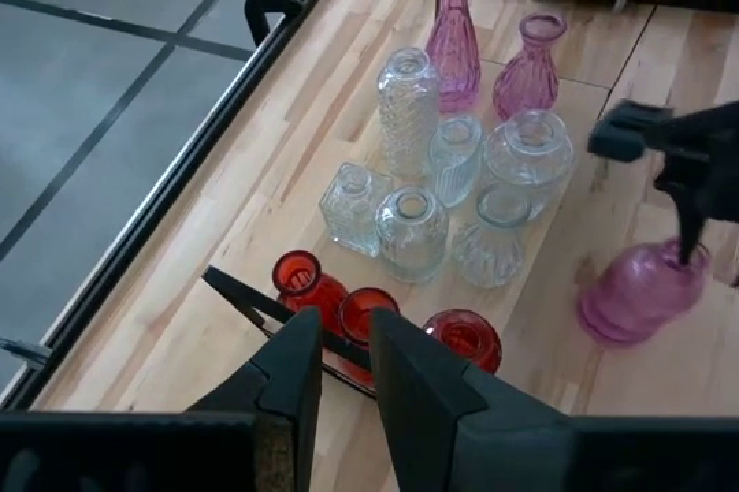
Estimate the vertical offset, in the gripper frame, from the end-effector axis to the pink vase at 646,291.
down: 0.086 m
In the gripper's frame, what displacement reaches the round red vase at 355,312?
right: 0.021 m / down: 0.096 m / forward: 0.188 m
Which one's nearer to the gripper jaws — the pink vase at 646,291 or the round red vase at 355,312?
the round red vase
